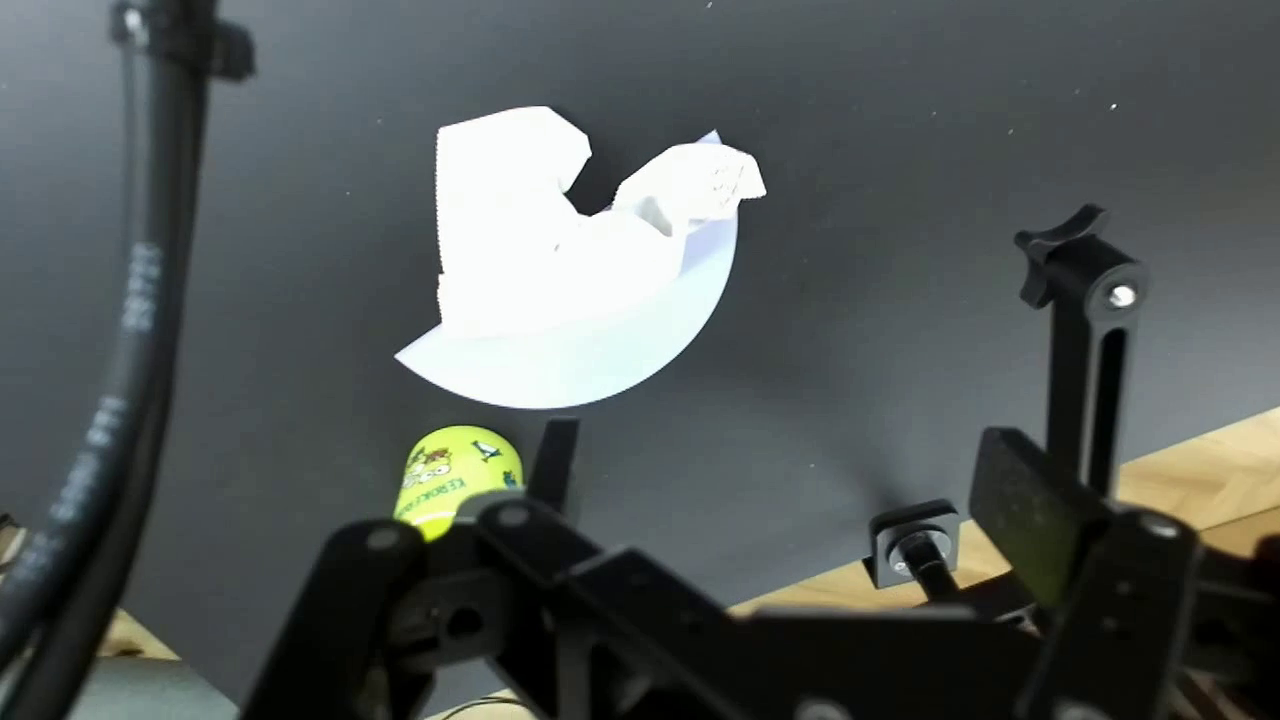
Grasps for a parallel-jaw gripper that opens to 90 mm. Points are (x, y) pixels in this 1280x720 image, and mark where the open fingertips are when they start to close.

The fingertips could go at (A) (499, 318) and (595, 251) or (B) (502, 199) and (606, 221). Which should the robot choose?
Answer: B

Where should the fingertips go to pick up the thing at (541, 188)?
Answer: [[510, 262], [611, 186]]

